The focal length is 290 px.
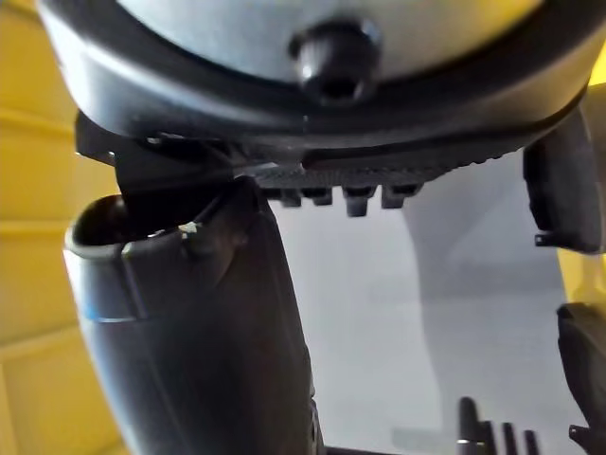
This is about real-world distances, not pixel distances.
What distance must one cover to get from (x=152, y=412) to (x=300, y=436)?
0.146 ft

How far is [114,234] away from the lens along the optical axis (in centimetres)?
6.5

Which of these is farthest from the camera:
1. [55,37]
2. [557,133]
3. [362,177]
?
[557,133]

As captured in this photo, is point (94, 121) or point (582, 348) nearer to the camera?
point (94, 121)

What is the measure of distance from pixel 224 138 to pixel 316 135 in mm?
20

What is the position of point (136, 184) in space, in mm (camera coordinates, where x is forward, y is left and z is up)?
(66, 40, 11)

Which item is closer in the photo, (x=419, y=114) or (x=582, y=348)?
(x=419, y=114)

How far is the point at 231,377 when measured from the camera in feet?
0.212

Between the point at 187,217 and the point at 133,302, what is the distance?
2.1 centimetres

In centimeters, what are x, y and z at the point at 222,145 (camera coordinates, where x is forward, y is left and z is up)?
(6.6, 2.0, 2.0)

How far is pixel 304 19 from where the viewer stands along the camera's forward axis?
0.045 m

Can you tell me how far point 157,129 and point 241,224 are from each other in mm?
27

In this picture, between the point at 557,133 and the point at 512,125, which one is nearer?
the point at 512,125

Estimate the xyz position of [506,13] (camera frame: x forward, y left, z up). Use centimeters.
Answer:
(4.7, -3.3, 3.7)

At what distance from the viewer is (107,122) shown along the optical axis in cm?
6.2

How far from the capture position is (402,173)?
0.263 ft

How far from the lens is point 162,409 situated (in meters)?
0.064

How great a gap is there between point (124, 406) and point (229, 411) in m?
0.023

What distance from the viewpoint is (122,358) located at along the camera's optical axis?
0.062m

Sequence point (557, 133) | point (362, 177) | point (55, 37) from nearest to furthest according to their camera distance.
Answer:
point (55, 37) < point (362, 177) < point (557, 133)

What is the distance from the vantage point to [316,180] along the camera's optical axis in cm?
8.7

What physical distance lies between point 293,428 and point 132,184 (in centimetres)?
7.9

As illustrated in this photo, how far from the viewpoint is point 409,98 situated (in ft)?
0.175
